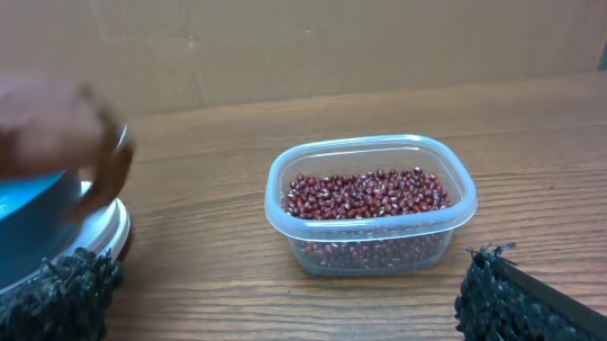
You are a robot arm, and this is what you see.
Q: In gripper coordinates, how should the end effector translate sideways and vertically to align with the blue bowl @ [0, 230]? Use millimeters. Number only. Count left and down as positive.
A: (+198, +88)
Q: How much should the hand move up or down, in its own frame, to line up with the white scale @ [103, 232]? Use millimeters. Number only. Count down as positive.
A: +143
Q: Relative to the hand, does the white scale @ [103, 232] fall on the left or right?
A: left
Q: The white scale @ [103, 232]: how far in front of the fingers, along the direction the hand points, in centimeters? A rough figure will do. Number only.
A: 19
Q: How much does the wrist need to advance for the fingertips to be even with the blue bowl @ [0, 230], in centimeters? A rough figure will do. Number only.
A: 12
